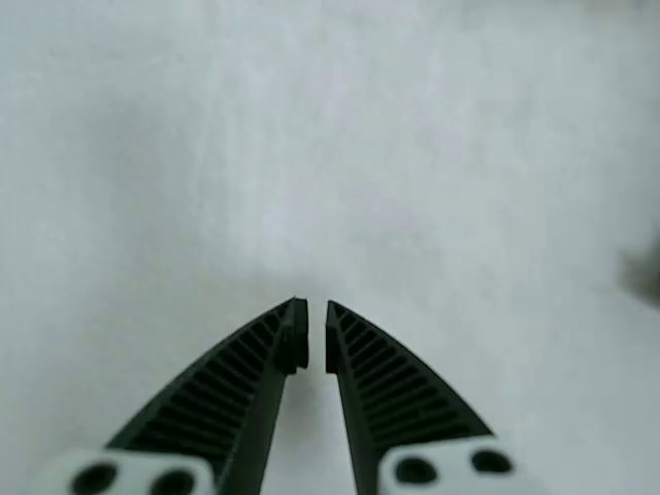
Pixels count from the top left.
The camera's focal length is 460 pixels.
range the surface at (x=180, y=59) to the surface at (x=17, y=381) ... 13.3 centimeters
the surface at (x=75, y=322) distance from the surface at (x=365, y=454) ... 13.1 centimeters
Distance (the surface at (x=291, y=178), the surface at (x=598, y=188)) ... 9.2 centimeters
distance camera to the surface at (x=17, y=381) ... 17.2 centimeters
